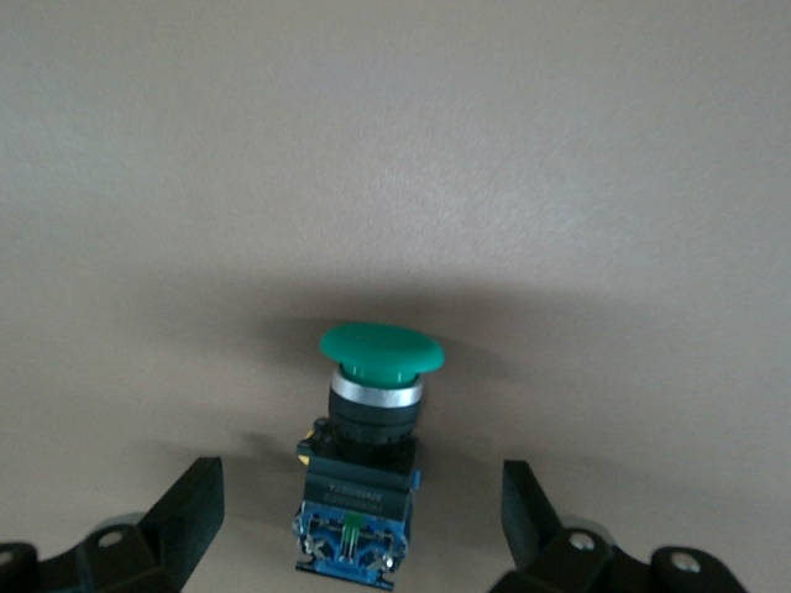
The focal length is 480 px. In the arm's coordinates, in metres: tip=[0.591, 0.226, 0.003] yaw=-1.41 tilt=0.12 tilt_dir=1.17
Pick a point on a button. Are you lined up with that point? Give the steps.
Button: at (372, 433)
Spot straight below the gripper: (367, 472)
Offset right in the picture ≈ 0.005 m
Offset up in the picture ≈ 0.018 m
Picture right, in the arm's axes = (cos(yaw), sin(yaw)) = (cos(-1.41), sin(-1.41)) = (0.160, -0.987)
Picture up, in the arm's axes = (-sin(yaw), cos(yaw)) = (0.987, 0.160)
Move = offset right × picture right + offset up × picture up = 0.005 × (0.160, -0.987) + 0.018 × (0.987, 0.160) = (0.019, -0.002) m
New position = tip + move = (0.591, 0.226) + (0.019, -0.002) = (0.610, 0.224) m
Length of the move = √(0.019² + (-0.002)²) = 0.019 m
Lined up (within 0.02 m)? 0.019 < 0.02, so yes
